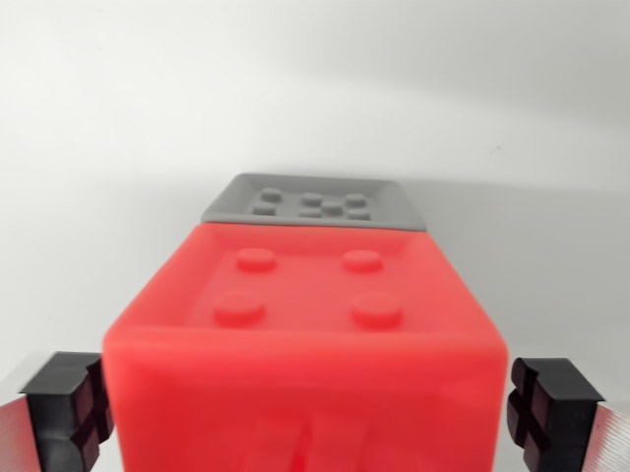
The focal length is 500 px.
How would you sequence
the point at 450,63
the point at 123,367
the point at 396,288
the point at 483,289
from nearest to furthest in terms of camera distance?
the point at 123,367
the point at 396,288
the point at 450,63
the point at 483,289

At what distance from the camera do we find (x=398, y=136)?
16.0 centimetres

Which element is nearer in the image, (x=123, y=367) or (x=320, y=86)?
(x=123, y=367)

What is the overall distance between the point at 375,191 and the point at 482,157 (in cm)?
3.6

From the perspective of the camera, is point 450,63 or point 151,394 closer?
point 151,394

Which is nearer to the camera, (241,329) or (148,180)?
(241,329)

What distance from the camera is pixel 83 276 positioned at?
0.572 feet

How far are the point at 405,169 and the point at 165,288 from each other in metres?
0.104

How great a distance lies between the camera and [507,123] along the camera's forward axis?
15.9cm

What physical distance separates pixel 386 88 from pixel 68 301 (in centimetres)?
13.1

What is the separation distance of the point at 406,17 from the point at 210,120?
0.068 m

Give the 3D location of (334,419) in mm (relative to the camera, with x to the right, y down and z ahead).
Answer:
(2, 26, 71)

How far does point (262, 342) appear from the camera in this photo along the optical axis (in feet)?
0.225

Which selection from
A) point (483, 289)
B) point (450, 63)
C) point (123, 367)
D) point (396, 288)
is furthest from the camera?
point (483, 289)

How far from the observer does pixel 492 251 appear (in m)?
0.171

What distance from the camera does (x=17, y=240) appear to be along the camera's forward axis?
0.560 ft

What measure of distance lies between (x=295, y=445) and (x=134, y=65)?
129 mm

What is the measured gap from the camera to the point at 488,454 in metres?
0.073

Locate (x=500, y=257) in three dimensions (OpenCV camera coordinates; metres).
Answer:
(0.061, 0.007, 0.171)

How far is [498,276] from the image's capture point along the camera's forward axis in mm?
173

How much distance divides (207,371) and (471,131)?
123mm

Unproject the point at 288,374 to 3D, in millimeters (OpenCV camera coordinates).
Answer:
(-5, 19, 68)

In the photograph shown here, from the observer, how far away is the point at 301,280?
9.0 centimetres
